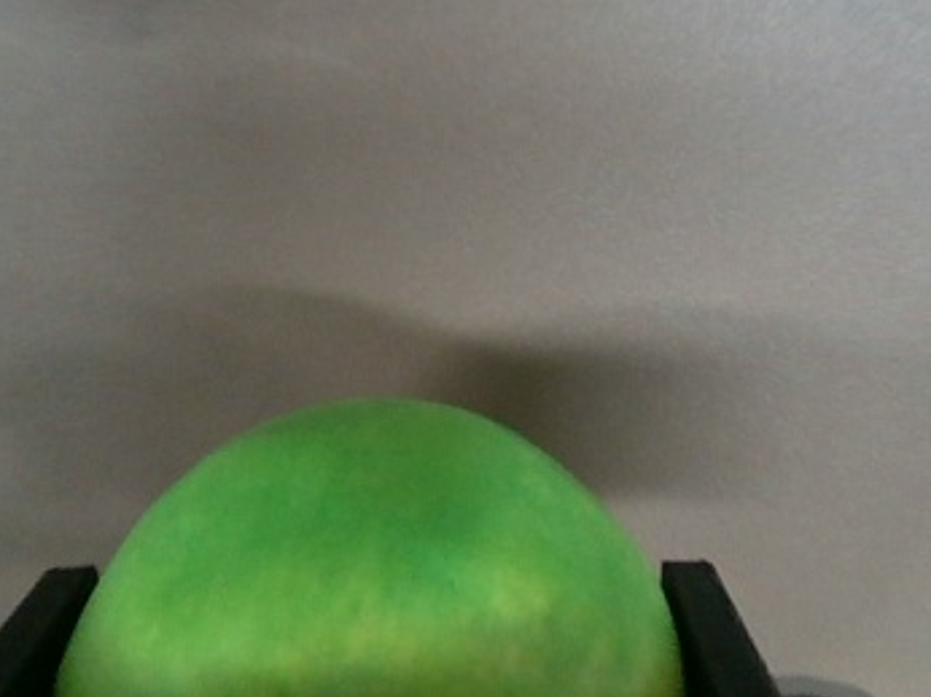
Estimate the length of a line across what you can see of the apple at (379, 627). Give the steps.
True span ≈ 7.1 cm
Opposite edges: (79, 627), (671, 627)
Span in the image = 671 - 79 = 592 px
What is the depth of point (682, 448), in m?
0.193
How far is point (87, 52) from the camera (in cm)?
17.6
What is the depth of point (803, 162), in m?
0.175
